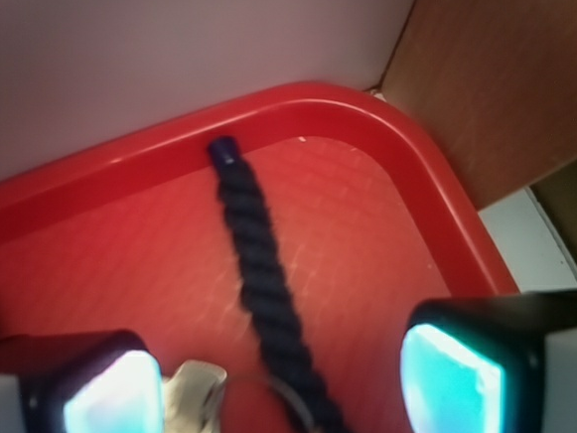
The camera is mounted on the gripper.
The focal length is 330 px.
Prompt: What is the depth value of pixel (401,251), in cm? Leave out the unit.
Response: 14

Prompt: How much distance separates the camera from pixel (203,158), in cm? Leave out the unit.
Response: 15

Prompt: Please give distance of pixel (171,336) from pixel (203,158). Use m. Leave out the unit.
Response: 0.08

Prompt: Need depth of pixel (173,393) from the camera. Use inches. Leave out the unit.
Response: 5

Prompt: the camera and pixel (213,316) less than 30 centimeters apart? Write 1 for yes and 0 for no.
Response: 1

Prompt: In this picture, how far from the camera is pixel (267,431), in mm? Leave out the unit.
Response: 120

